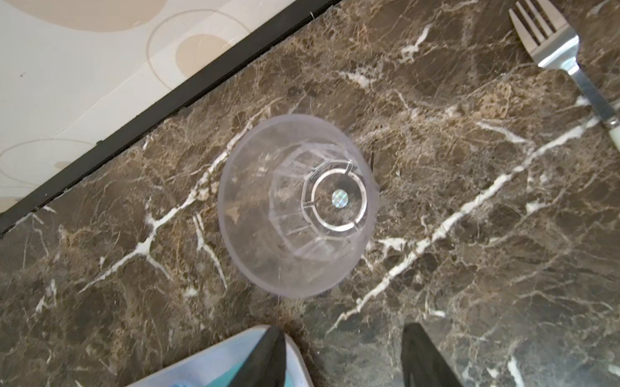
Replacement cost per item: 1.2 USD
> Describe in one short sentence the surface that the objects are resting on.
The objects rest on a dark brown, marble-look surface with pale veins.
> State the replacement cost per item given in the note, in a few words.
1.2 USD
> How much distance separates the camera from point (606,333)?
6.1 inches
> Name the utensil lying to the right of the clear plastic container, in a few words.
a fork
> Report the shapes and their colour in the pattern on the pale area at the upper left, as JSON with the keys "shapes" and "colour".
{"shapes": "rounded ovals and curved outlines", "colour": "beige"}
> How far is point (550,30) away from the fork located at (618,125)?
2.7 inches
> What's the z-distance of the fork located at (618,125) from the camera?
5.7 inches
